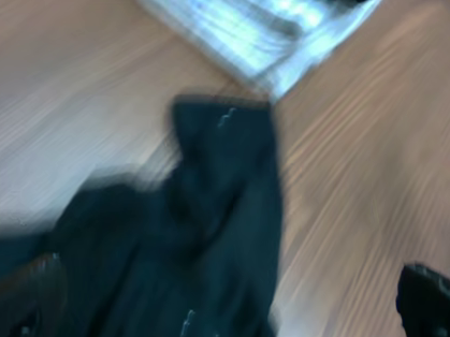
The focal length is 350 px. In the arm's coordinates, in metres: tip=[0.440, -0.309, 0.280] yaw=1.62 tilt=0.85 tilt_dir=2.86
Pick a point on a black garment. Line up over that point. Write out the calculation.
Black garment: at (167, 250)
Where the gripper would land: (136, 272)
Offset right in the picture ≈ 0.024 m
Offset up in the picture ≈ 0.020 m
Picture right, in the arm's axes = (cos(yaw), sin(yaw)) = (cos(1.62), sin(1.62)) = (-0.049, 0.999)
Picture up, in the arm's axes = (-sin(yaw), cos(yaw)) = (-0.999, -0.049)
Move = offset right × picture right + offset up × picture up = 0.024 × (-0.049, 0.999) + 0.020 × (-0.999, -0.049) = (-0.021, 0.023) m
Target = tip + move = (0.440, -0.309) + (-0.021, 0.023) = (0.419, -0.286) m
Length of the move = √((-0.021)² + 0.023²) = 0.031 m
Lined up before the move (within 0.02 m)? 0.031 ≥ 0.02, so no
